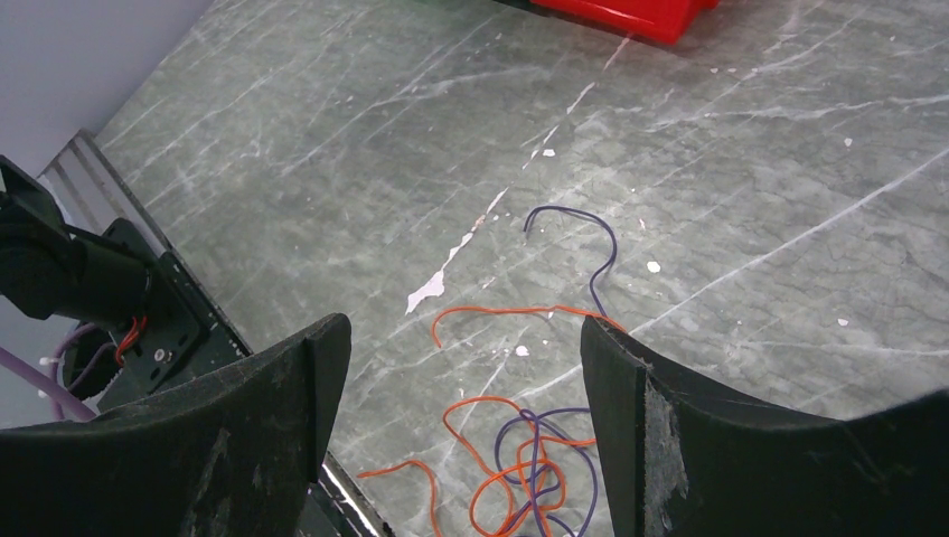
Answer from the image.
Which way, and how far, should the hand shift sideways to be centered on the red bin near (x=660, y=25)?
5in to the right

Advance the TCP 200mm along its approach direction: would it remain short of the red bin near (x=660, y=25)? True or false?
true

